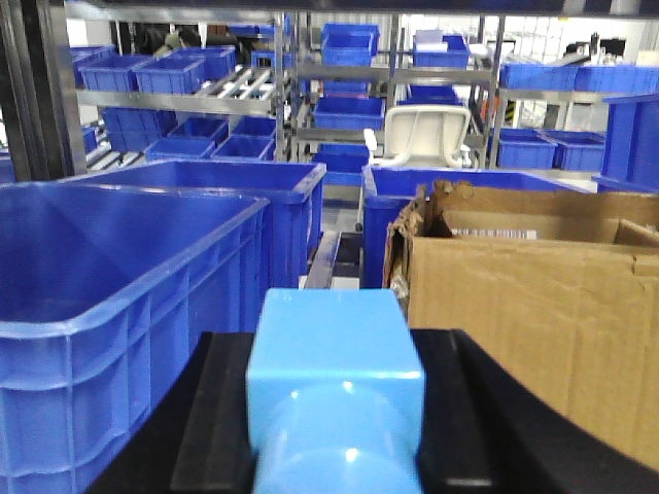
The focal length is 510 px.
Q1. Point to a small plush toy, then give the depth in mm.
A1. This image doesn't seem to have a small plush toy in it.

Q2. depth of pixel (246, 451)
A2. 80 mm.

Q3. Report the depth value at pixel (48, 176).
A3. 870 mm.

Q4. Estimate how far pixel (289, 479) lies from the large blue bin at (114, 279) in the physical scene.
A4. 648 mm.

